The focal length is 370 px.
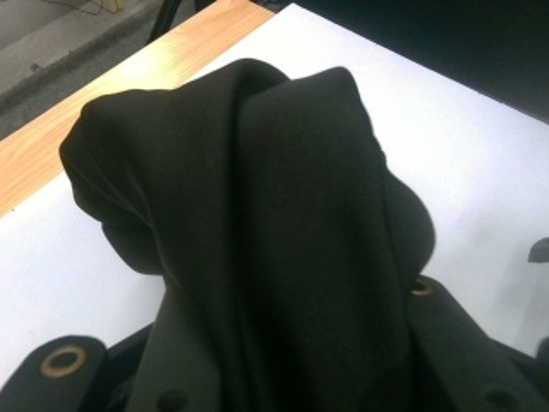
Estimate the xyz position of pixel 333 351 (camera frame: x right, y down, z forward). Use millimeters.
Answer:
(10, 26, 67)

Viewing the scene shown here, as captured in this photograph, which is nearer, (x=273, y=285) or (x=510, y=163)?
(x=273, y=285)

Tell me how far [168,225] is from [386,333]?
46mm

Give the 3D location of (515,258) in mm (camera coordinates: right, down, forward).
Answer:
(193, 42, 315)

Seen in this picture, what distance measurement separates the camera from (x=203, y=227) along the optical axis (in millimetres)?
72

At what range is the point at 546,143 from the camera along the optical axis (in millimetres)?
384

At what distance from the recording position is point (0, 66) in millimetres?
1212

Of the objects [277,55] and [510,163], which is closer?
[510,163]

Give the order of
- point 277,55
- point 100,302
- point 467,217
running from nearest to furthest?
point 100,302 < point 467,217 < point 277,55

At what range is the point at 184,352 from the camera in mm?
61

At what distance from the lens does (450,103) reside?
402mm

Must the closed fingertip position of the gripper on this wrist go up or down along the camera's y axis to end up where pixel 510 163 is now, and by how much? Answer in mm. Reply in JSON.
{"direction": "up", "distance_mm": 47}

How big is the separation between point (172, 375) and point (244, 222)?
31mm

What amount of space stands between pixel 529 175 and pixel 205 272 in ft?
1.26

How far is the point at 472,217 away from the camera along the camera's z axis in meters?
0.33

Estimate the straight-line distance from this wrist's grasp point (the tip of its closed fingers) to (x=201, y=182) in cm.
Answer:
4.4

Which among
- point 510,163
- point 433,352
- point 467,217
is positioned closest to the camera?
point 433,352

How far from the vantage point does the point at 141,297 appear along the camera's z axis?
265mm

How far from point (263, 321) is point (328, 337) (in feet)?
0.04

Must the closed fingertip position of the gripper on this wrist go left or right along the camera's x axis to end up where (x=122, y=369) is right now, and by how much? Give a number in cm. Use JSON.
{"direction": "left", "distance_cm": 2.9}

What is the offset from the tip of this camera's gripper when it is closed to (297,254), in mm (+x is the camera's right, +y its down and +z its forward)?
(4, 2, -42)

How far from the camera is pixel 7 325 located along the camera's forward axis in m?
0.24

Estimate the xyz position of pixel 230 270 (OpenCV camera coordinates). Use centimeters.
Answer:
(-0.9, 1.2, 7.1)

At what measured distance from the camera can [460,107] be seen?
1.317 ft

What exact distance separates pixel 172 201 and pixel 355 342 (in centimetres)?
4.4

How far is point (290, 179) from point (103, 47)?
4.927 ft
